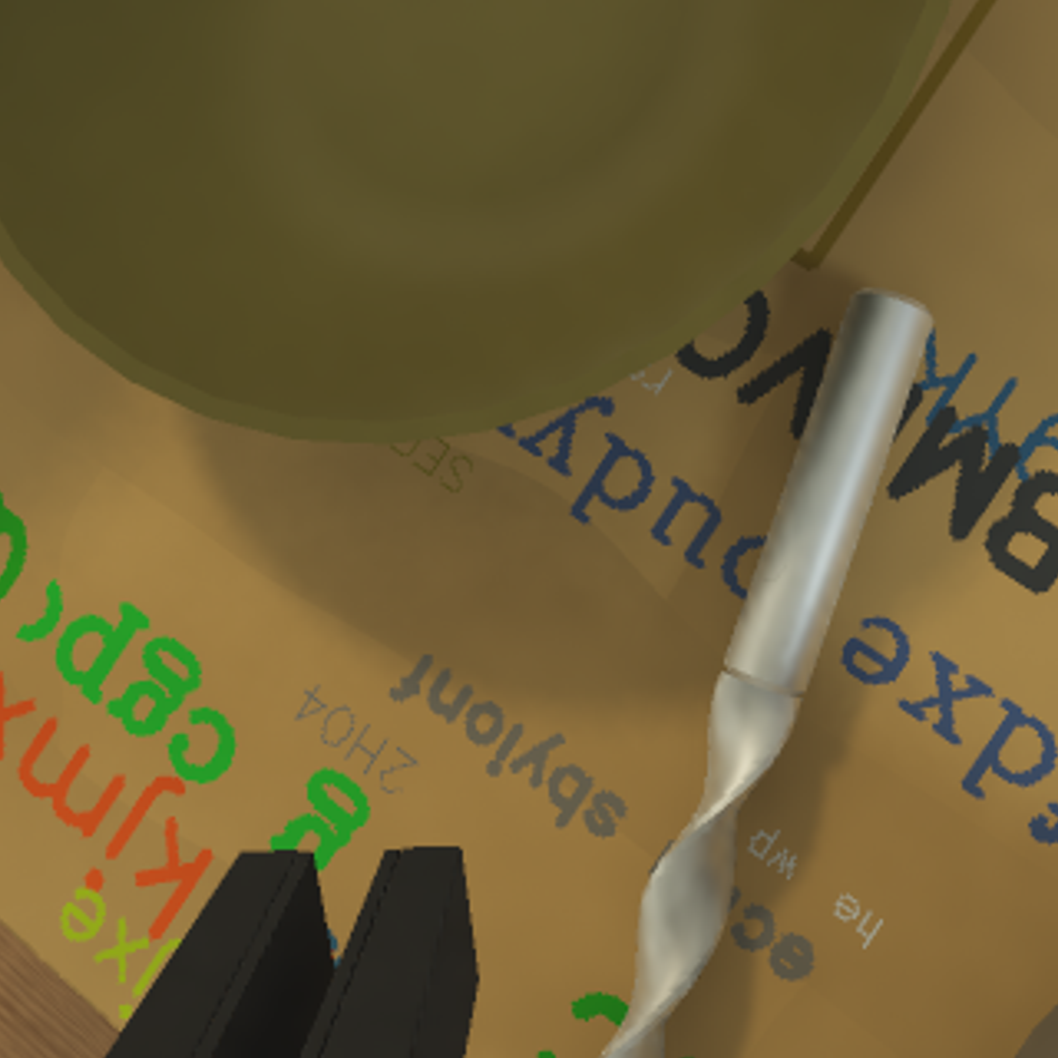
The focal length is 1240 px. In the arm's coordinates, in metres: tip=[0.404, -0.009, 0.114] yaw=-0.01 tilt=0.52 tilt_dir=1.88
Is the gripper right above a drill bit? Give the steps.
Drill bit: pixel (755, 699)
Where the gripper would land: (488, 861)
Error right in the image ≈ 0.044 m
Error up in the image ≈ 0.024 m
Image right, in the arm's axes = (cos(yaw), sin(yaw)) = (cos(-0.01), sin(-0.01)) = (1.000, -0.010)
Image up, in the arm's axes = (-sin(yaw), cos(yaw)) = (0.010, 1.000)
Move = error right × image right + error up × image up = 0.044 × (1.000, -0.010) + 0.024 × (0.010, 1.000) = (0.044, 0.024) m
New position = tip + move = (0.404, -0.009) + (0.044, 0.024) = (0.448, 0.015) m
Distance to move = √(0.044² + 0.024²) = 0.050 m
Lined up (within 0.02 m)? 0.050 ≥ 0.02, so no
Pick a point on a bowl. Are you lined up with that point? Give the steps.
Bowl: pixel (414, 123)
Where the gripper would land: (488, 861)
Error right in the image ≈ -0.009 m
Error up in the image ≈ 0.118 m
Image right, in the arm's axes = (cos(yaw), sin(yaw)) = (cos(-0.01), sin(-0.01)) = (1.000, -0.010)
Image up, in the arm's axes = (-sin(yaw), cos(yaw)) = (0.010, 1.000)
Move = error right × image right + error up × image up = -0.009 × (1.000, -0.010) + 0.118 × (0.010, 1.000) = (-0.008, 0.118) m
New position = tip + move = (0.404, -0.009) + (-0.008, 0.118) = (0.396, 0.109) m
Distance to move = √((-0.008)² + 0.118²) = 0.118 m
Lined up (within 0.02 m)? 0.118 ≥ 0.02, so no
